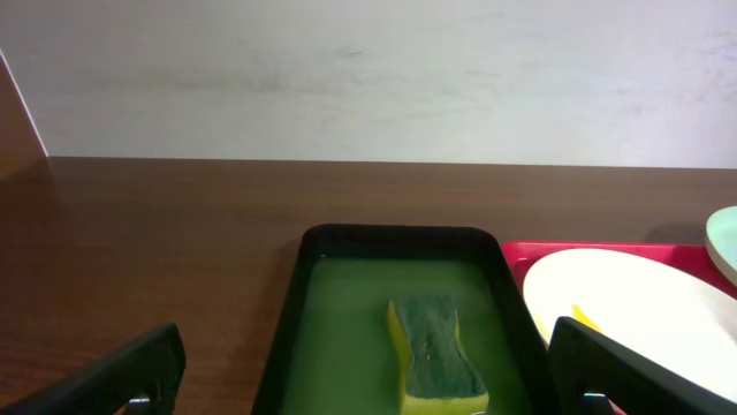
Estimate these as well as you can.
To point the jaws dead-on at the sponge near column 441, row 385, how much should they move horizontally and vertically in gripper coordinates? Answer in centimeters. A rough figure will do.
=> It's 5 centimeters right and 14 centimeters down.
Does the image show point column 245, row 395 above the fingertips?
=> No.
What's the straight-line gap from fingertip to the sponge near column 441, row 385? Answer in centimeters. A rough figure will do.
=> 17 centimeters from the fingertips.
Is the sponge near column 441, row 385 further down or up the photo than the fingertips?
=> The sponge near column 441, row 385 is further down in the photo.
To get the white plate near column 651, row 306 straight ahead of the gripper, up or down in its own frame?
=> You'd move down.
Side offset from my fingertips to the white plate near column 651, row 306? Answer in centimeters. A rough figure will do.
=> It comes to 26 centimeters right.
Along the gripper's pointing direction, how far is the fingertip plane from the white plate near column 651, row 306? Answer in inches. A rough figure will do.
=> 8 inches.
